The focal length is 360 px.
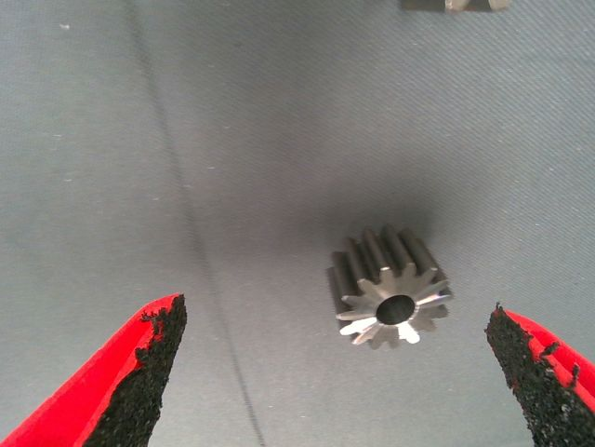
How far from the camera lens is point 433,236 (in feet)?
0.483

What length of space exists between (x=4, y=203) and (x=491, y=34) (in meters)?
0.163

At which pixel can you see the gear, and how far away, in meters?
[390, 298], 0.137 meters

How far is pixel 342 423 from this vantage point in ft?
0.703

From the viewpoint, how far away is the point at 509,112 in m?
0.122

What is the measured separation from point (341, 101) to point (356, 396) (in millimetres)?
160

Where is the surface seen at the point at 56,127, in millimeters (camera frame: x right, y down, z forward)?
(-74, -30, 108)

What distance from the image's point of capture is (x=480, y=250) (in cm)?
15.4

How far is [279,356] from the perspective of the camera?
0.175 meters

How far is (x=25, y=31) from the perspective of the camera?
0.095 m

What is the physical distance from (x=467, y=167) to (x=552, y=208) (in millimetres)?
47

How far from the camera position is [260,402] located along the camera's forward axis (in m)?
0.193

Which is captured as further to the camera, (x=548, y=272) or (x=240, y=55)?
(x=548, y=272)

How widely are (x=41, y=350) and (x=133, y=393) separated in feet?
0.395

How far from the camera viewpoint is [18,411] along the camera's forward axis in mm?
172

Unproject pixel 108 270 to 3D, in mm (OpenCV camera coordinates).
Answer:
(-74, 16, 137)

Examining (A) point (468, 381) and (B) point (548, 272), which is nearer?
(B) point (548, 272)

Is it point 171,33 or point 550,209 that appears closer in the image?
point 171,33
